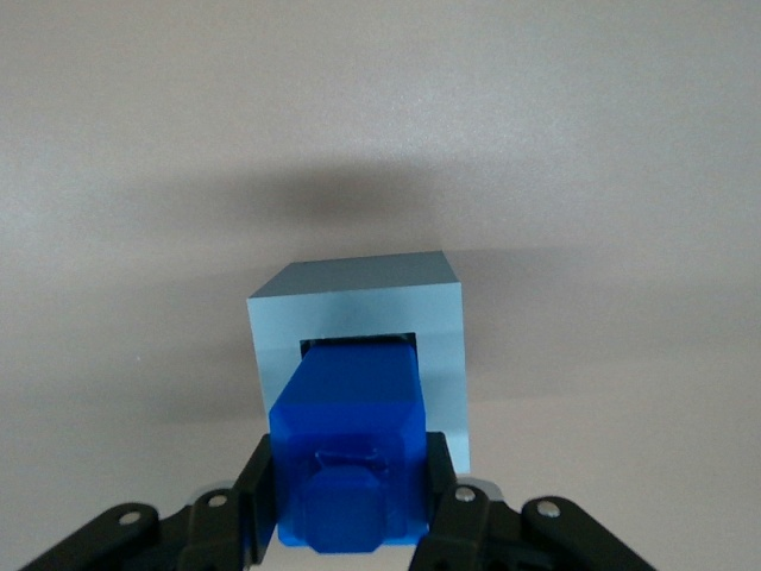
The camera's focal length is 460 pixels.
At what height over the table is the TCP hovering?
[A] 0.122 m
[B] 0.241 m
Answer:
A
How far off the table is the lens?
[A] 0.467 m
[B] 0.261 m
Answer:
B
